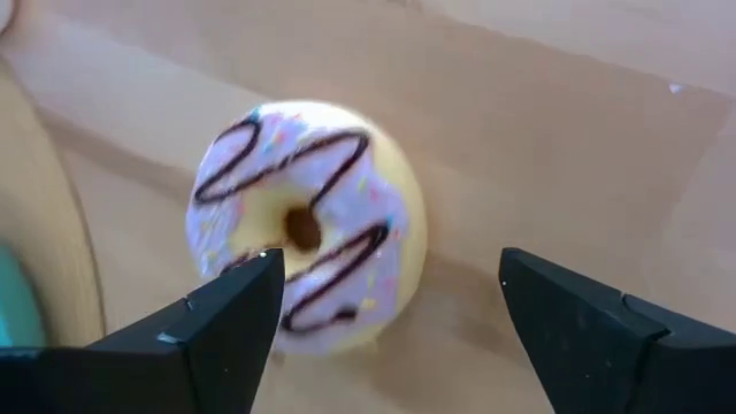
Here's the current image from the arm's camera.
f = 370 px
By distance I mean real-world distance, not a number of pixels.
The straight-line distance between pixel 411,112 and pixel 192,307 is 84mm.
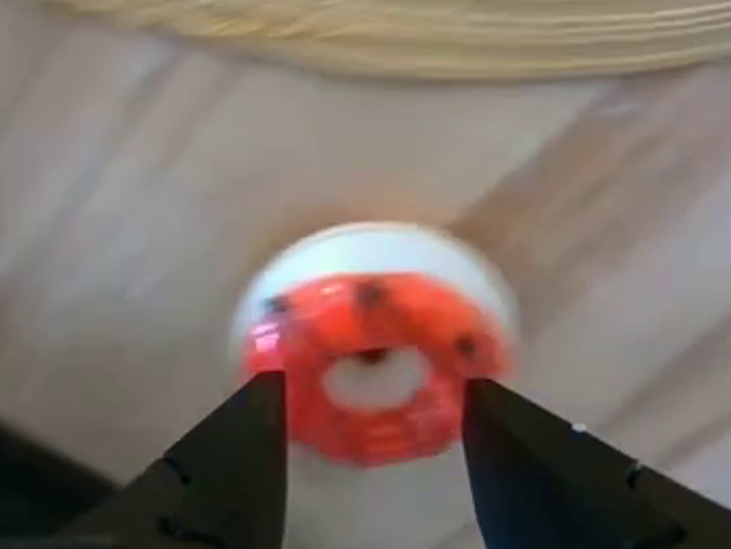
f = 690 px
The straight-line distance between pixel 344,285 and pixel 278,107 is 32mm.
